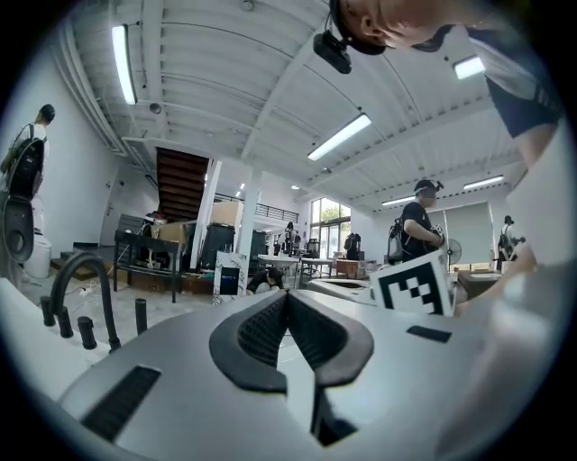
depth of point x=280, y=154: 8.7 feet
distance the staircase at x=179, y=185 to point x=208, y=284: 8.3 feet
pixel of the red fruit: no red fruit in view
